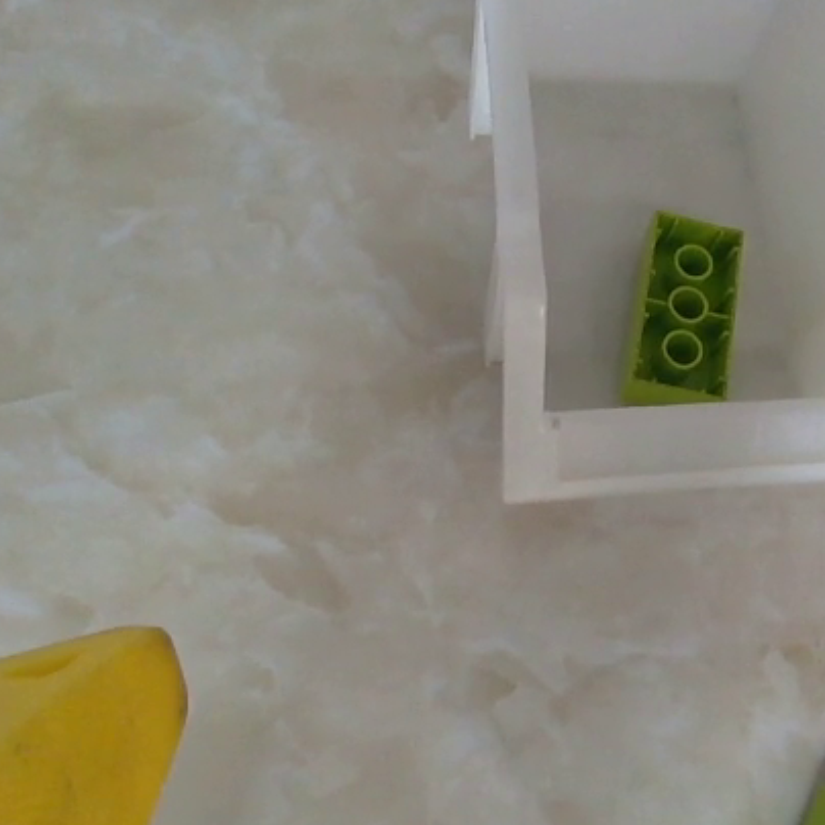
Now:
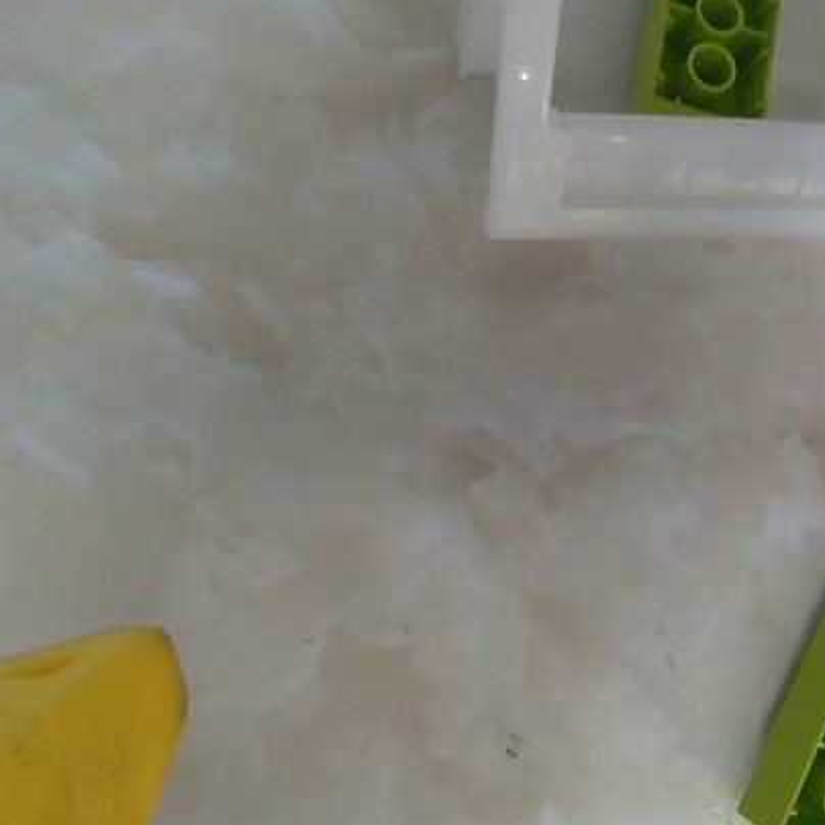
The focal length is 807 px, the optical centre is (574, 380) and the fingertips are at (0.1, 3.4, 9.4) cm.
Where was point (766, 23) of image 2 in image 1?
[727, 308]
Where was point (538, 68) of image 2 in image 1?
[532, 383]
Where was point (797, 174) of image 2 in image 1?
[751, 440]
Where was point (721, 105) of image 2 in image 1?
[691, 379]
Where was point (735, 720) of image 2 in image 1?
out of view
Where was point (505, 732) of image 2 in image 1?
out of view
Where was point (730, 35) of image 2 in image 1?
[697, 322]
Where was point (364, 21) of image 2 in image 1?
[413, 325]
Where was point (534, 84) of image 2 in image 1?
[530, 394]
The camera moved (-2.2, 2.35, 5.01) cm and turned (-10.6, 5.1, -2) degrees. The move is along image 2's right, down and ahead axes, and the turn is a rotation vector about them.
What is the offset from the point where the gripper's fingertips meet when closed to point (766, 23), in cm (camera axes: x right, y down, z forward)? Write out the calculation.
Match in image 1: (727, 308)
Lens distortion: small
Corrected for the turn = (727, 308) rotated by (10.6, -5.1, 2) degrees = (662, 159)
Parallax in y = 159 - 23 = 136 px
Pixels from centre = 159 - 380 = -221 px
Depth = (focal length · move down - pixels from centre · move ahead) / parallax = (807 · 2.35 - (-221) · 5.01) / 136 = (1896.45 - (-1107.21)) / 136 = 3003.66 / 136 = 22.1 cm
Right of the camera = (x - centre x) · depth / focal length = (766 - 574) · 22.1 / 807 = 5.3 cm
Down from the camera = (y - centre y) · depth / focal length = (23 - 380) · 22.1 / 807 = -9.8 cm
From the fingertips = (right, down, depth) - fingertips = (5.3, -9.8, 22.1) - (0.1, 3.4, 9.4) = (5.2, -13.2, 12.7) cm
Is that point where the fingertips would close? no
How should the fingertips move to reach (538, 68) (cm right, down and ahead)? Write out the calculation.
Match in image 1: (532, 383)
Lens distortion: small
Corrected for the turn = (532, 383) rotated by (10.6, -5.1, 2) degrees = (460, 229)
Parallax in y = 229 - 68 = 161 px
Pixels from centre = 229 - 380 = -151 px
Depth = (focal length · move down - pixels from centre · move ahead) / parallax = (807 · 2.35 - (-151) · 5.01) / 161 = (1896.45 - (-756.51)) / 161 = 2652.96 / 161 = 16.5 cm
Right of the camera = (x - centre x) · depth / focal length = (538 - 574) · 16.5 / 807 = -0.7 cm
Down from the camera = (y - centre y) · depth / focal length = (68 - 380) · 16.5 / 807 = -6.4 cm
From the fingertips = (right, down, depth) - fingertips = (-0.7, -6.4, 16.5) - (0.1, 3.4, 9.4) = (-0.8, -9.8, 7.1) cm
Is that point where the fingertips would close? no
